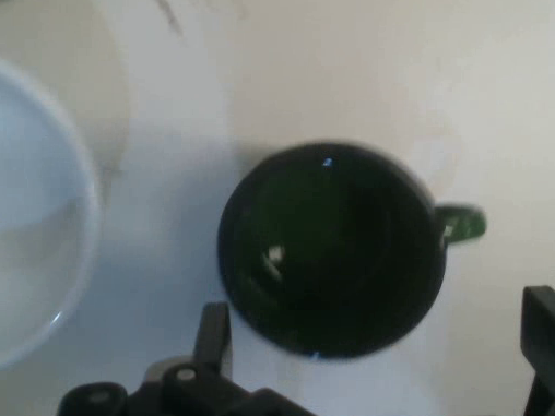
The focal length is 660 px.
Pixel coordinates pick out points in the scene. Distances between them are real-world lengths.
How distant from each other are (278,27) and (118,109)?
92 millimetres

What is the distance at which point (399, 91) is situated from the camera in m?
0.340

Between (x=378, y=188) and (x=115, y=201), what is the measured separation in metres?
0.137

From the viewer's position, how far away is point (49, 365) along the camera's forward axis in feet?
1.162

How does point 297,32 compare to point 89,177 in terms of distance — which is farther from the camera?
point 297,32

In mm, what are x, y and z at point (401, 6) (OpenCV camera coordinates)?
(62, -101, 335)

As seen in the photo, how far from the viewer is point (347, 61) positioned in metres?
0.338

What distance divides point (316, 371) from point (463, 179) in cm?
12.8

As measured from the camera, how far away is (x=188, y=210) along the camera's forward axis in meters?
0.346

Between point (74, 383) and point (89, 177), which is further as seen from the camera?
point (74, 383)

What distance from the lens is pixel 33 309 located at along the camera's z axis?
0.318 m

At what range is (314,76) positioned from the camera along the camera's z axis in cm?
33.9

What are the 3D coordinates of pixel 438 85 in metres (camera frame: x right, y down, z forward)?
(0.082, -0.062, 0.340)

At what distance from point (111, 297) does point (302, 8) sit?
0.181m

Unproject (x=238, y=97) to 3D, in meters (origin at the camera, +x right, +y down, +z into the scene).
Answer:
(-0.020, -0.057, 0.339)

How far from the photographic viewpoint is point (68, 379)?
35.5 cm

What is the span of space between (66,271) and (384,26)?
20.1 centimetres

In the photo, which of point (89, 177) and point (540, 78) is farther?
point (540, 78)

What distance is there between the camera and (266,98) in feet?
1.114

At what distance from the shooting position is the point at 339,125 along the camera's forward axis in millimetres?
342

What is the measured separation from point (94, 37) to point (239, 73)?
7.6 centimetres
